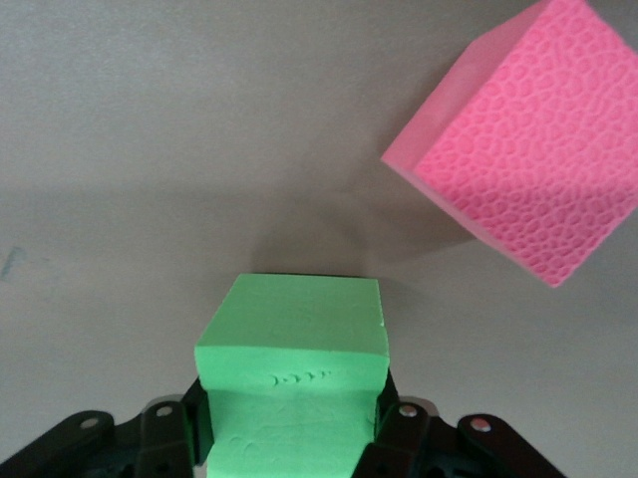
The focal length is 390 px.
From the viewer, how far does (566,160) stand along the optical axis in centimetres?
10.5

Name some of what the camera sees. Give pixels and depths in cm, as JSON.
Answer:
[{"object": "red block", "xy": [528, 148], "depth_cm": 10.4}, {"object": "green block", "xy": [289, 344], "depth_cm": 12.2}]

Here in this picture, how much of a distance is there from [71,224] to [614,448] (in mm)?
299

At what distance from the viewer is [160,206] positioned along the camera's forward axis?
6.74 inches

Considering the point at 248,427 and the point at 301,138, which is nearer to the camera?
the point at 248,427

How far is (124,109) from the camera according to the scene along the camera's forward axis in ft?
0.526

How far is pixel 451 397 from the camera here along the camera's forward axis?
0.199 metres

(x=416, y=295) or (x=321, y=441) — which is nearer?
(x=321, y=441)

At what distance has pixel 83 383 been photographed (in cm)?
19.5

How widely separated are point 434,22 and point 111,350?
208mm

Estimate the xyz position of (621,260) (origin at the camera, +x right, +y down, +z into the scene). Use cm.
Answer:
(14.1, 0.8, 18.0)

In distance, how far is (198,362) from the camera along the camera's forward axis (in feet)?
0.397

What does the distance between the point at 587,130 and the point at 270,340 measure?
0.359 feet

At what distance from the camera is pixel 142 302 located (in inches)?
7.19

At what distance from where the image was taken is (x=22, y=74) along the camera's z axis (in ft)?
0.513

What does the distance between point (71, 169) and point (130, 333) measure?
0.080 meters

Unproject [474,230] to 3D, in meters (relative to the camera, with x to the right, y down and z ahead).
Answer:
(0.052, -0.004, 0.132)

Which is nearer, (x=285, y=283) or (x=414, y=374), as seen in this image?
(x=285, y=283)
